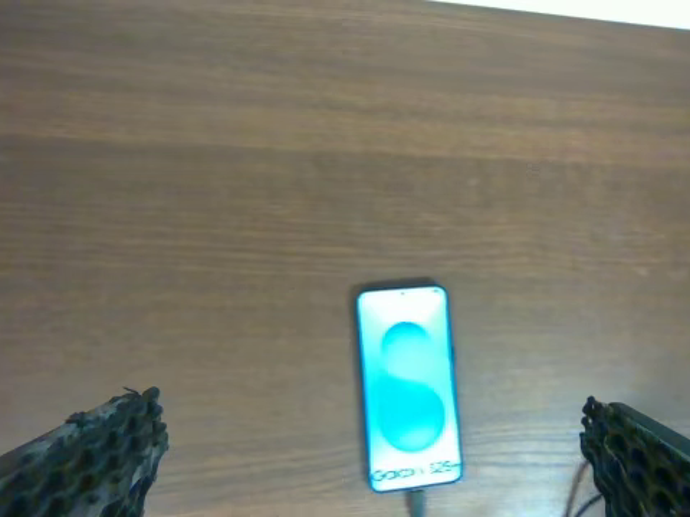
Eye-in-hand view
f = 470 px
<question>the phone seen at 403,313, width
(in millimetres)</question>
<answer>Around 74 millimetres, I'd say.</answer>
